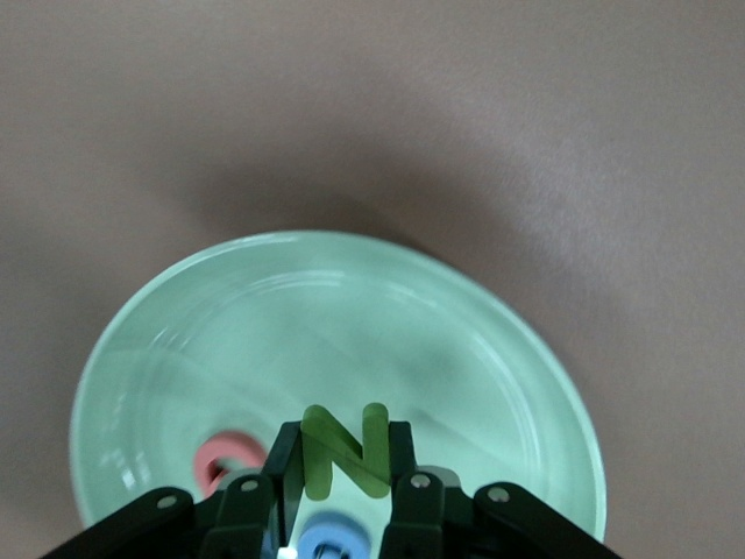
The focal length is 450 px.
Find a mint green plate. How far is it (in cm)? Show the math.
Position in the image: (264, 326)
Endpoints: (83, 374), (574, 388)
Apparent span = √((574 − 83)² + (388 − 374)²) = 491 px
Actual span ≈ 17.6 cm
Distance = focal length × actual span ÷ apparent span = 450 × 17.6 ÷ 491 = 16.1 cm
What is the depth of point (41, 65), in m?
0.174
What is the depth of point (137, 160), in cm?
17.6
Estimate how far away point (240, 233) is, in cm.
17.6
